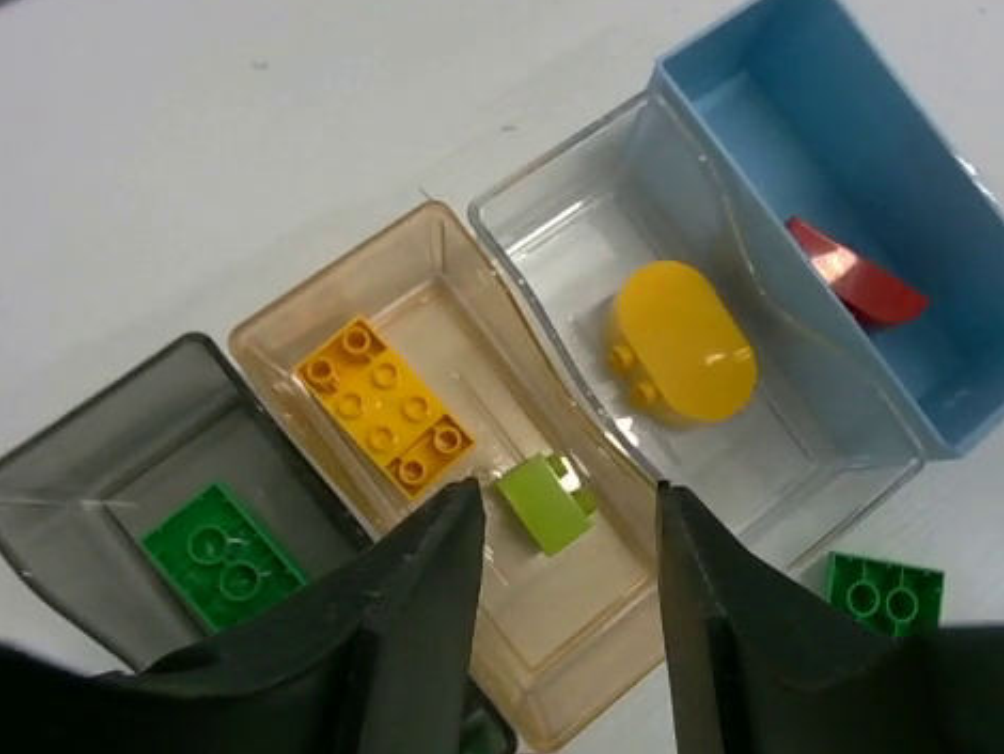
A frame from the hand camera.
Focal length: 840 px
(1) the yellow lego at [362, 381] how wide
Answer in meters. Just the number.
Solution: 0.031
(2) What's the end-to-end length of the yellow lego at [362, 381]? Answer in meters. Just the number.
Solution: 0.062
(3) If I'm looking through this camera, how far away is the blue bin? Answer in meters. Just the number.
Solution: 0.349
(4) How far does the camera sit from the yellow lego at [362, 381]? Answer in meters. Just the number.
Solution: 0.297
